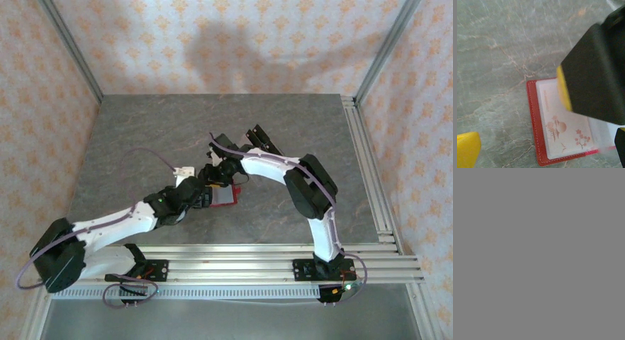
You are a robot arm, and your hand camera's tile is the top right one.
1. Estimate how far from the lens pixel 570,53 is. Give it in metres.
0.093m
2. How far is pixel 465,72 from where the picture was taken, in metres?
0.189m
3. distance from camera to the pale credit card at 564,130, in metres?
0.175m
4. Depth of pixel 529,70 from the viewer, in metres?
0.196m
5. Find the depth of pixel 564,118. Give it in metres.
0.179m
